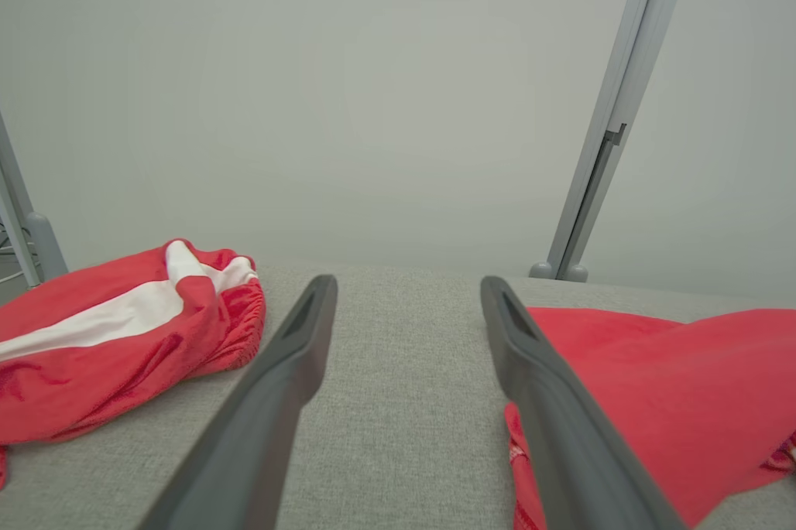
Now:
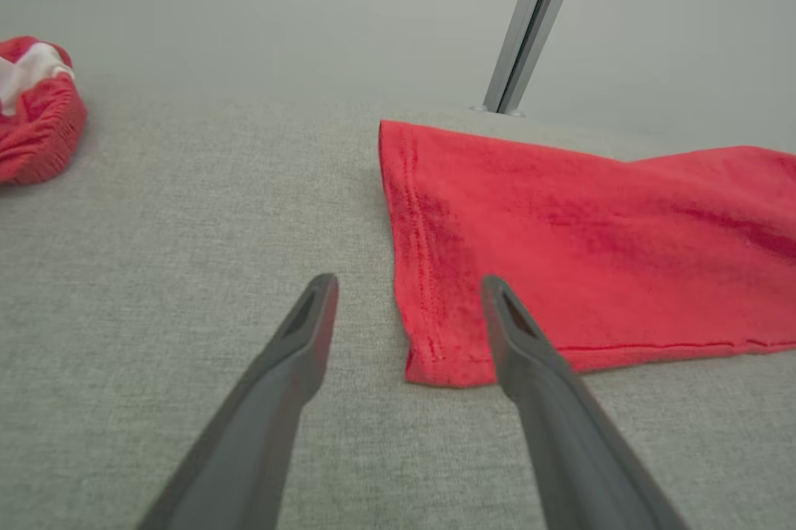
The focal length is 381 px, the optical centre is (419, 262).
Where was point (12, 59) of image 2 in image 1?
[218, 267]
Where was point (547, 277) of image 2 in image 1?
[665, 461]
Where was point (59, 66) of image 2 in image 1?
[250, 273]
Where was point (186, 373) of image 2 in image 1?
out of view
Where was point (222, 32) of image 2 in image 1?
[329, 214]
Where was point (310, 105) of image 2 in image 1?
[422, 289]
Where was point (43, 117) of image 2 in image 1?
[247, 319]
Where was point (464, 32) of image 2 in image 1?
[526, 206]
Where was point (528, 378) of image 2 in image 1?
on the gripper
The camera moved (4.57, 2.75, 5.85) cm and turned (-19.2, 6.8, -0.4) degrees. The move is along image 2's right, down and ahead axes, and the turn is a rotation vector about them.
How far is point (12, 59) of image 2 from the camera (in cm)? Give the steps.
Same point in image 1: (218, 267)
Lens distortion: too large to triangulate
Estimated depth ~ 21.3 cm
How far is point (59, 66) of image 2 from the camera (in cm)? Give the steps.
Same point in image 1: (250, 273)
Lens distortion: too large to triangulate
Estimated depth ~ 21.7 cm
